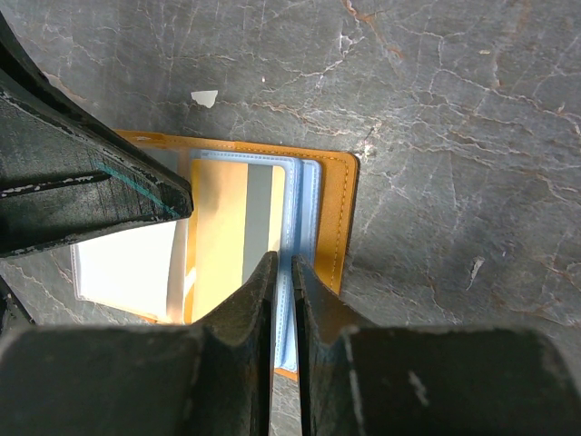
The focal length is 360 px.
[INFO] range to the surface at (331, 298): 96 millimetres
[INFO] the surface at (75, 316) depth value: 252 millimetres
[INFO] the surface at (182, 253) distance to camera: 179 millimetres
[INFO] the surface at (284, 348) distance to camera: 159 millimetres
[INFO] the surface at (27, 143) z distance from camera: 127 millimetres
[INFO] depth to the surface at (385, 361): 32 millimetres
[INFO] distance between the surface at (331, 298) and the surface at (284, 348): 74 millimetres
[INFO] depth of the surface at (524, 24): 112 millimetres
